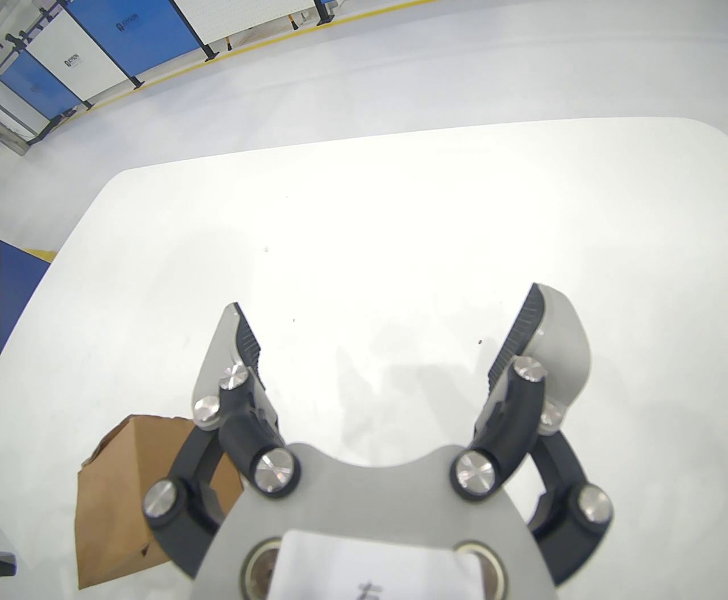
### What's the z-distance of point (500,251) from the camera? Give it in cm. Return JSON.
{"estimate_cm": 24.8}

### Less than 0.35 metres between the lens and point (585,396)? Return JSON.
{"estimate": true}

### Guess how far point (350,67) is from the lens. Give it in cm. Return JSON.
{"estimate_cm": 188.9}

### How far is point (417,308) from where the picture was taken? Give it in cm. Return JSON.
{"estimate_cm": 24.5}

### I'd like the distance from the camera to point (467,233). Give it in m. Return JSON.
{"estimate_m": 0.265}

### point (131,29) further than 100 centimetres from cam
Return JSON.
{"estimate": true}

